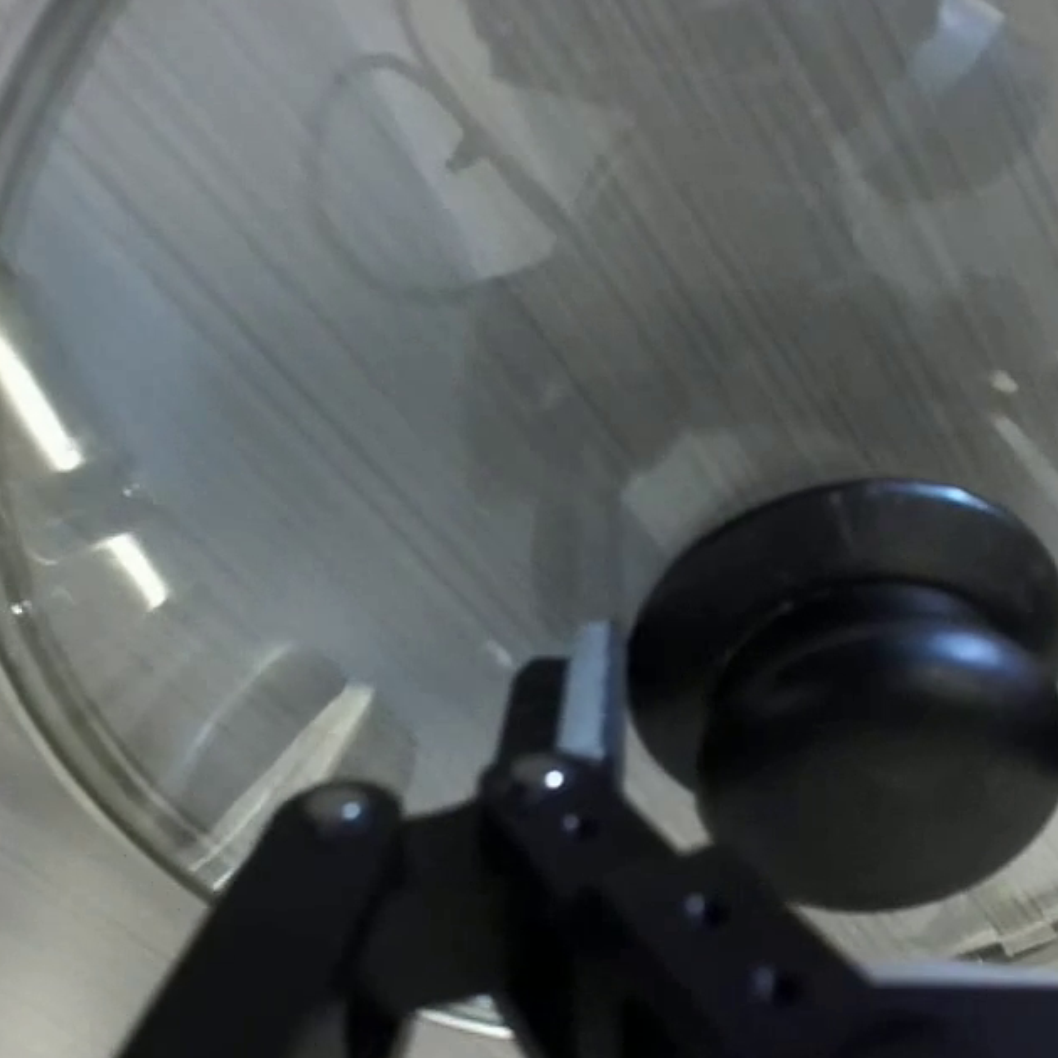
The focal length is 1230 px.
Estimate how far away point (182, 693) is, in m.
0.203
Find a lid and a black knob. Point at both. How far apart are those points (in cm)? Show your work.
Lid: pixel (491, 253), depth ≈ 16.2 cm
Black knob: pixel (850, 640), depth ≈ 15.3 cm
Difference in the image plane ≈ 6.8 cm
Depth difference = 16.2 - 15.3 = 0.9 cm
Distance = sqrt(difference in the image plane^2 + depth difference^2) = sqrt(6.8^2 + 0.9^2) = 6.9 cm
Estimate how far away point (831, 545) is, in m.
0.165
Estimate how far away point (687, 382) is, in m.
0.175
